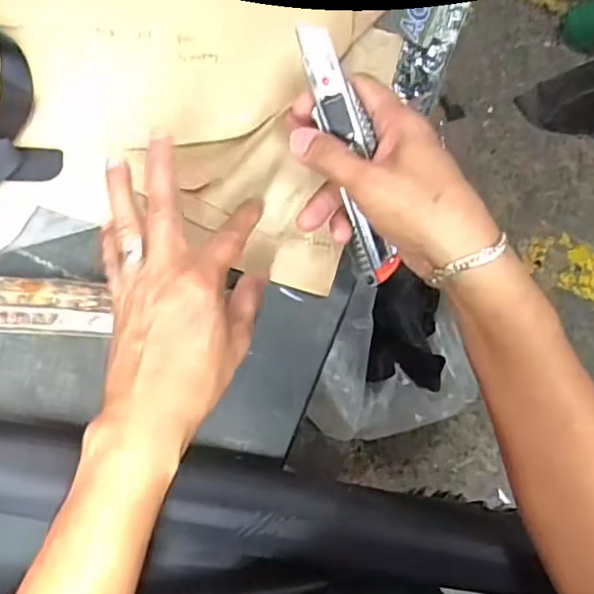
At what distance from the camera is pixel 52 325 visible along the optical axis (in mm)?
426

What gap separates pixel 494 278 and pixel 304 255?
0.574ft

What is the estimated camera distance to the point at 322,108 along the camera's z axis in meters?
0.356

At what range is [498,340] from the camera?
1.079ft

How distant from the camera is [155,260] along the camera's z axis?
35.3cm

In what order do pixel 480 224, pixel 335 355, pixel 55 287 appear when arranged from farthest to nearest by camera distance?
pixel 335 355, pixel 55 287, pixel 480 224

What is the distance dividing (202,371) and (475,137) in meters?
1.412

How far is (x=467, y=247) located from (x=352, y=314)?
2.422 feet

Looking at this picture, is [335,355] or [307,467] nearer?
[335,355]

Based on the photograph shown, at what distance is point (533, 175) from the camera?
1.530 meters

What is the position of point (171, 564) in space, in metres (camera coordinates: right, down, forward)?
(-0.092, 0.195, 0.427)

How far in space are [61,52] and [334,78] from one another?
24.7 cm

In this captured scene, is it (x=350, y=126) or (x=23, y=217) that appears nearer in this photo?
(x=350, y=126)

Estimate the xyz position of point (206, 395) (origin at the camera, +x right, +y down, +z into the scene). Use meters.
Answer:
(-0.051, 0.055, 0.330)

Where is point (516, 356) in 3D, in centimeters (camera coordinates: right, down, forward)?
(12.3, 3.4, 32.7)

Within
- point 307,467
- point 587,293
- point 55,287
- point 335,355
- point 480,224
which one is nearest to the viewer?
point 480,224

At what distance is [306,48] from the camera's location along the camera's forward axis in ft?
1.130

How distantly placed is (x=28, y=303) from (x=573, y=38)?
1653 mm

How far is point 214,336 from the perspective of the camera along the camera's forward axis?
0.334 metres

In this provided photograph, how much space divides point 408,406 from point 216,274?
2.895ft

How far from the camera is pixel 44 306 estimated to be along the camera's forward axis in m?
0.426

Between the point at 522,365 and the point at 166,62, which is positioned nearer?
the point at 522,365

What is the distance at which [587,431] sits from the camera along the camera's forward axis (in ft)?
1.044
